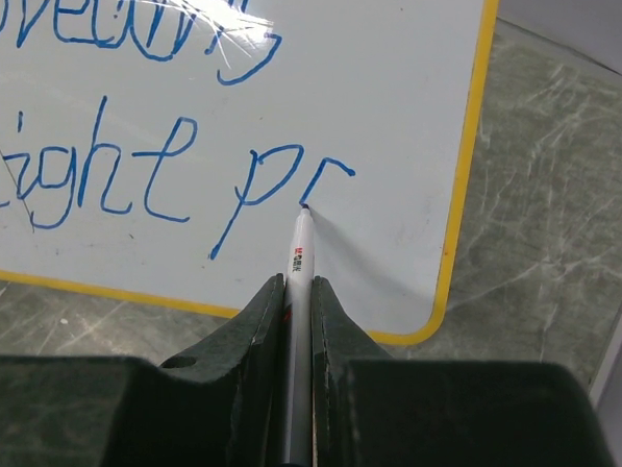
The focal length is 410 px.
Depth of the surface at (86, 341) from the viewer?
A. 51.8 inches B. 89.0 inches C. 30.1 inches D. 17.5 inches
D.
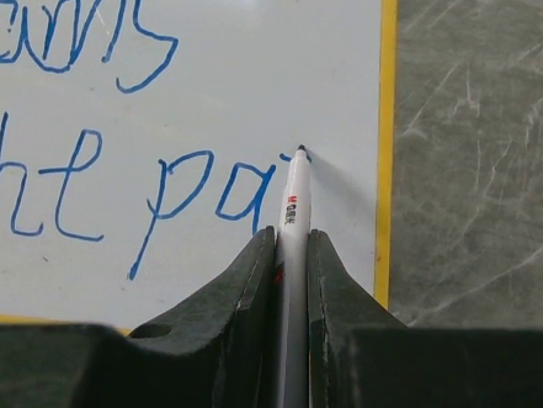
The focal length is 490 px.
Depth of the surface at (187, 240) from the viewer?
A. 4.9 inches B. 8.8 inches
B.
